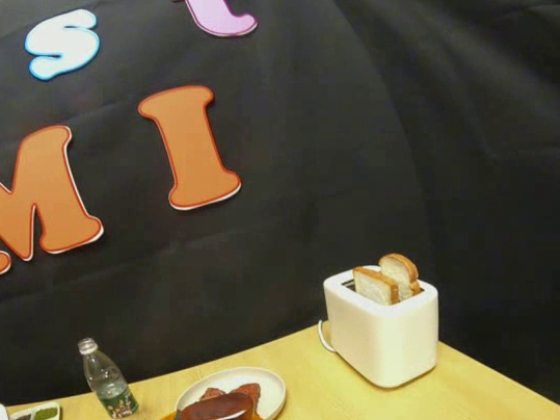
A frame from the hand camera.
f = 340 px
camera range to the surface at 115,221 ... 657 mm.
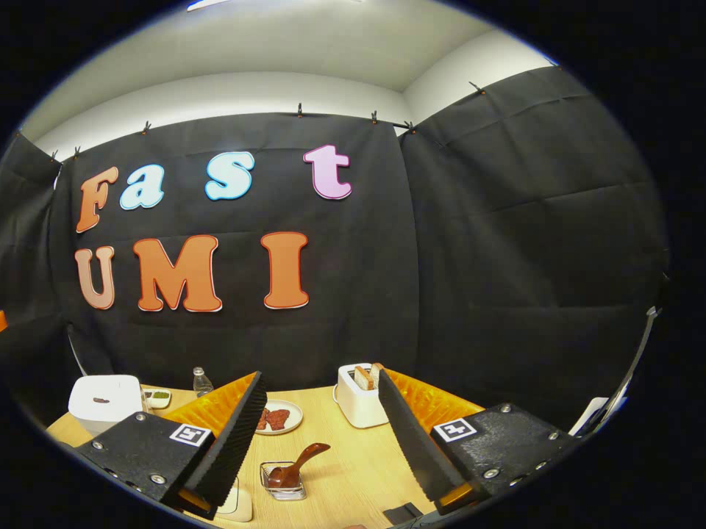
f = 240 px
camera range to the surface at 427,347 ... 897 mm.
